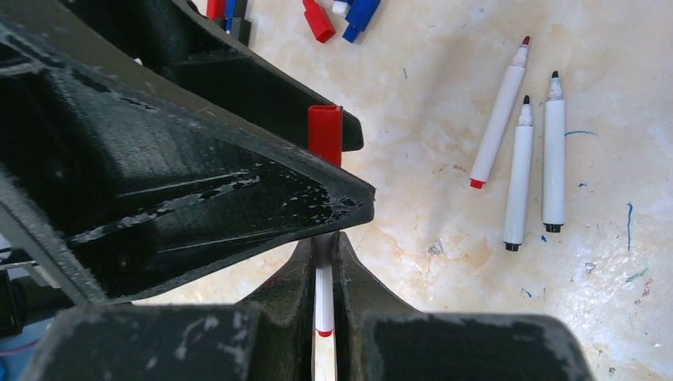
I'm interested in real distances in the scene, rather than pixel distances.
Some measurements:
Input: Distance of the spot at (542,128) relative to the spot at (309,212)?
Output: Straight line: 159 millimeters.
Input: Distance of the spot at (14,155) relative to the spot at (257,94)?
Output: Straight line: 77 millimeters.
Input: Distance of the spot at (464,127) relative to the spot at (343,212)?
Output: Straight line: 142 millimeters.
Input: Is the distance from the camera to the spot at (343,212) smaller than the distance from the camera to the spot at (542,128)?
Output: yes
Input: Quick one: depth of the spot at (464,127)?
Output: 212 millimeters from the camera.
